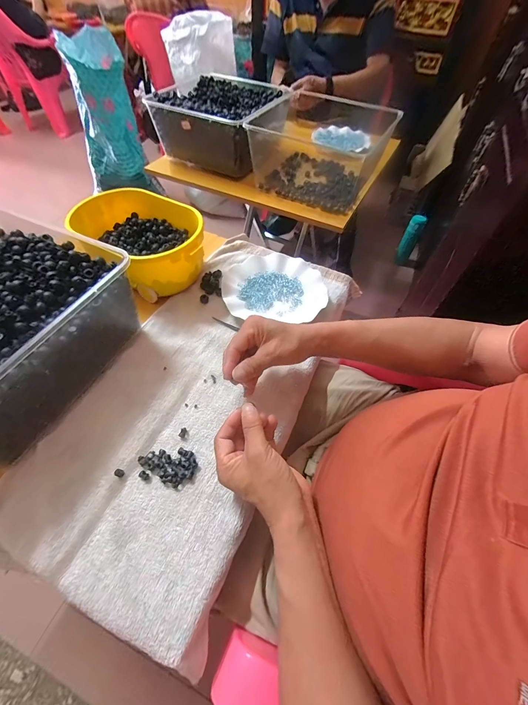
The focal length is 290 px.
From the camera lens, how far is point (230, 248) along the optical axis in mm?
621

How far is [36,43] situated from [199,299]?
248.3cm

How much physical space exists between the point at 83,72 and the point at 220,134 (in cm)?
83.0

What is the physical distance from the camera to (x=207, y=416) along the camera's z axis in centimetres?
41.1

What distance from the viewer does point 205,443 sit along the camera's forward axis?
389mm

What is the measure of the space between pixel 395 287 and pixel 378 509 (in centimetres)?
142.0

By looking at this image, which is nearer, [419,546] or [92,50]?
[419,546]

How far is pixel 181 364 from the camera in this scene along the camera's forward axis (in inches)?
18.00

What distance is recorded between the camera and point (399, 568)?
234 mm

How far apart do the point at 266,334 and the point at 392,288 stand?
4.379 feet

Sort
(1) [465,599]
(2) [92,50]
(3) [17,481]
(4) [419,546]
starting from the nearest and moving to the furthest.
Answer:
(1) [465,599] → (4) [419,546] → (3) [17,481] → (2) [92,50]

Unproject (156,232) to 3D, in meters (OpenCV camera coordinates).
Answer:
(-0.207, -0.231, 0.561)

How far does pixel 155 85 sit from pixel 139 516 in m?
2.217

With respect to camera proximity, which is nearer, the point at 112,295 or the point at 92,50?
the point at 112,295

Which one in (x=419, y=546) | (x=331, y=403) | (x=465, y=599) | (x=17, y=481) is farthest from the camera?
(x=331, y=403)

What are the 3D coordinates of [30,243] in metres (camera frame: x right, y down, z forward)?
(-0.333, -0.155, 0.415)

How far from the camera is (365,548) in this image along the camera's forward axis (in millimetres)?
260

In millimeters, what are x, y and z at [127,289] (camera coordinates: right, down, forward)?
(-192, -88, 408)

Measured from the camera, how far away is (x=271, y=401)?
433mm

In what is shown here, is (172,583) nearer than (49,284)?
Yes

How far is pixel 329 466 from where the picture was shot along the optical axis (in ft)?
1.111

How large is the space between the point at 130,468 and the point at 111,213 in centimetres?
47.8

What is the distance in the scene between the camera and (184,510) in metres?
0.343
